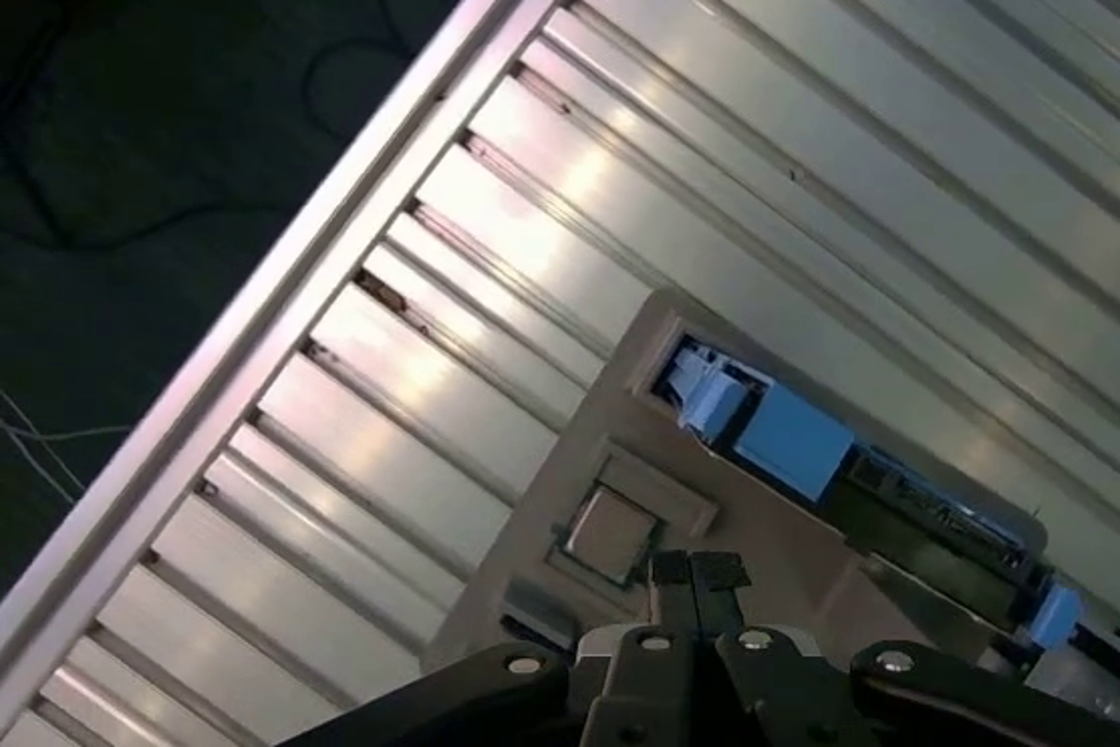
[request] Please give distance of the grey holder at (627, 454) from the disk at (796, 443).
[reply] ~14.9 cm.
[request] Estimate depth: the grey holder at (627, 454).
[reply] ~34.7 cm.
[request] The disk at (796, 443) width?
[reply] ~2.6 cm.
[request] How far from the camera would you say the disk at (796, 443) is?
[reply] ~20.9 cm.
